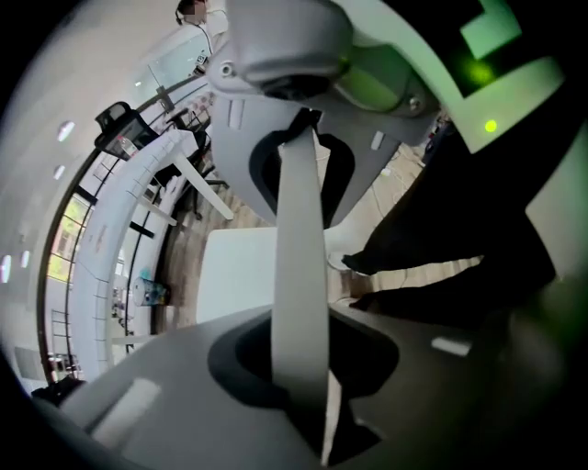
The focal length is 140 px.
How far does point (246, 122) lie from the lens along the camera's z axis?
5.8cm

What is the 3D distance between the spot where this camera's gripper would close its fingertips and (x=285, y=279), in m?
0.07

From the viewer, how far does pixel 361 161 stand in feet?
0.27

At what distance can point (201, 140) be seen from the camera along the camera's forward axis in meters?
0.81

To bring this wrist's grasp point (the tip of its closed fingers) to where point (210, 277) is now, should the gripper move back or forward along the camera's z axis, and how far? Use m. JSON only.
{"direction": "forward", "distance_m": 0.355}

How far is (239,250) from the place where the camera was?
503 mm

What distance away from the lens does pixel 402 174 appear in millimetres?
1063

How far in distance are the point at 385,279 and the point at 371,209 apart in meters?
0.51

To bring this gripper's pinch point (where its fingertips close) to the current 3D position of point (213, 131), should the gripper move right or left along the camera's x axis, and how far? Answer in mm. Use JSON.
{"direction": "left", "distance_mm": 54}

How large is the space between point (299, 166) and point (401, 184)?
4.544 ft

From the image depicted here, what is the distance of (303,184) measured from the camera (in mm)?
70

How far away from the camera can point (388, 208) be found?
95.5 cm

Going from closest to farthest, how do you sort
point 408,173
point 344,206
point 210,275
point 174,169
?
point 344,206
point 210,275
point 174,169
point 408,173

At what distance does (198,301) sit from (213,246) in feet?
0.74

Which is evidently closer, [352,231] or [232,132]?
[232,132]

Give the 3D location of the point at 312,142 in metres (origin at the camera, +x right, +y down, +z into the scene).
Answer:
(0.010, -0.059, 0.078)

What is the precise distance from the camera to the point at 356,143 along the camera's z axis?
0.07 m

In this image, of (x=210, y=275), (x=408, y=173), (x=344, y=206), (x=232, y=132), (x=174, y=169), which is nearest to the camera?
(x=232, y=132)

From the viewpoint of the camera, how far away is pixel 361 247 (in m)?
0.87

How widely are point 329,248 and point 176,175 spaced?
1.33 m

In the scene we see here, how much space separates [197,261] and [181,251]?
0.24 meters

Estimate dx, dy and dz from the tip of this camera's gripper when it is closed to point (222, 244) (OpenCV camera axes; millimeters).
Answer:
(-307, -14, 406)

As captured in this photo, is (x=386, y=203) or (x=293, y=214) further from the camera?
(x=386, y=203)

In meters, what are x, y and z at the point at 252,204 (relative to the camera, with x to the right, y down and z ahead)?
(-0.036, -0.025, 0.107)

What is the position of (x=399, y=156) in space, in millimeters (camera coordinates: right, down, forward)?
(1072, -827, 1150)

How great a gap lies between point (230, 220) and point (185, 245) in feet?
1.60

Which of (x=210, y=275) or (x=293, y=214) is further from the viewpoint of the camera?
(x=210, y=275)
